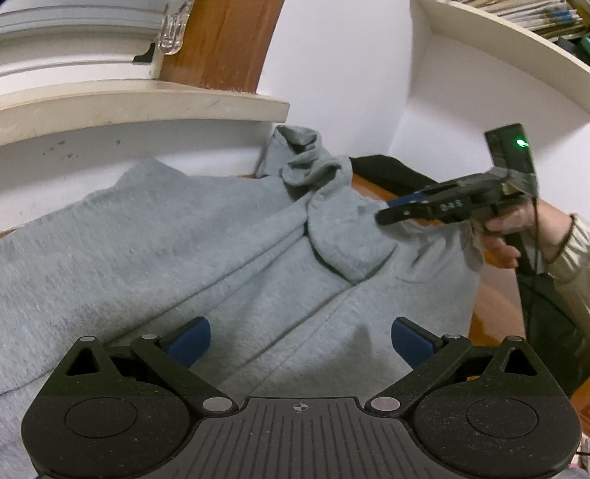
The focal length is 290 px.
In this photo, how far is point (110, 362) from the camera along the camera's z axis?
6.8 centimetres

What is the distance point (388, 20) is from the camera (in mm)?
429

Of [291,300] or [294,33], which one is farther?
[294,33]

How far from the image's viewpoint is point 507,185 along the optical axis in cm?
22.0

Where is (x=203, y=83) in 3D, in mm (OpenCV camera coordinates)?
(-95, -162, 255)

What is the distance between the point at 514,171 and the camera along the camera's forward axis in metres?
0.221

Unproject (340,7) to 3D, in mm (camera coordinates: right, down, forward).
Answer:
(67, -358, 327)

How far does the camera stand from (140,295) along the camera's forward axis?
14.6 cm

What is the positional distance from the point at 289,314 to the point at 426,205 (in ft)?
0.624

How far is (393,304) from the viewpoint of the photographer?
0.190 m

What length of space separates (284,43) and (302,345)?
34.4 cm

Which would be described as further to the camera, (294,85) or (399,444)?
(294,85)

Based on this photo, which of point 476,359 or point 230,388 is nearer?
point 476,359

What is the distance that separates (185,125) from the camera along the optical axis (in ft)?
0.894

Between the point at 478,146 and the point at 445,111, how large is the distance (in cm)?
13.6

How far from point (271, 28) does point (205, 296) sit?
0.290 metres

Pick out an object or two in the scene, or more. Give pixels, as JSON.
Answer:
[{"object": "window sill", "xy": [142, 108]}, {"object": "grey sweatshirt", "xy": [180, 249]}, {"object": "white shelf", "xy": [525, 39]}]

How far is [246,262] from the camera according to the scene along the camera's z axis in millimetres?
202
